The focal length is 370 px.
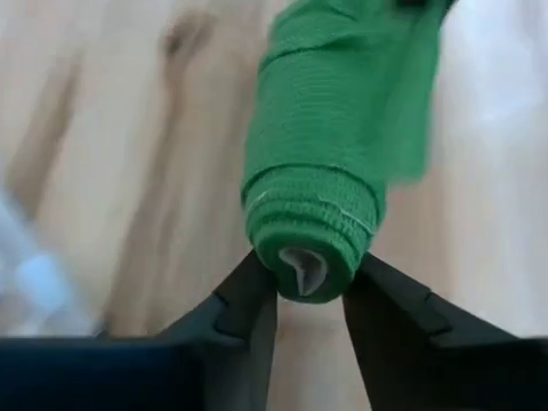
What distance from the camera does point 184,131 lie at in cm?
12.9

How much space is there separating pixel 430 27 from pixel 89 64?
110 mm

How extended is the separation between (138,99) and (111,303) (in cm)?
6.8

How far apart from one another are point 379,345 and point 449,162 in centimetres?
13.5

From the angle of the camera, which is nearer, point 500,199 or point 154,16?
point 154,16

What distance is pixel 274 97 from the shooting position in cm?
9.5

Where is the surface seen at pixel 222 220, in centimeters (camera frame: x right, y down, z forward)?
(-1.7, 0.5, 12.3)

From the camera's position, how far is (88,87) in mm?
120

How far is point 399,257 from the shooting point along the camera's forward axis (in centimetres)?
14.9

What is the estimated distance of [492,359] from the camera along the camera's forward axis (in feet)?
0.14

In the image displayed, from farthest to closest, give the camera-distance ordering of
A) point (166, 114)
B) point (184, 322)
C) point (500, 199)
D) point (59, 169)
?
1. point (500, 199)
2. point (166, 114)
3. point (59, 169)
4. point (184, 322)

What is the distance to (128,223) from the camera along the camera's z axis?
0.362ft

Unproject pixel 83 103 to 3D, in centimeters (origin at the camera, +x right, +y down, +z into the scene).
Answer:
(-6.1, -3.3, 11.7)

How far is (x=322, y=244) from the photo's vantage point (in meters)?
0.08

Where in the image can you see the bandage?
(327, 148)

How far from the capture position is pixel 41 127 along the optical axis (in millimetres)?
110

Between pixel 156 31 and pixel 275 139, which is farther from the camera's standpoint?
pixel 156 31

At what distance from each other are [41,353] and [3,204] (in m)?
0.08
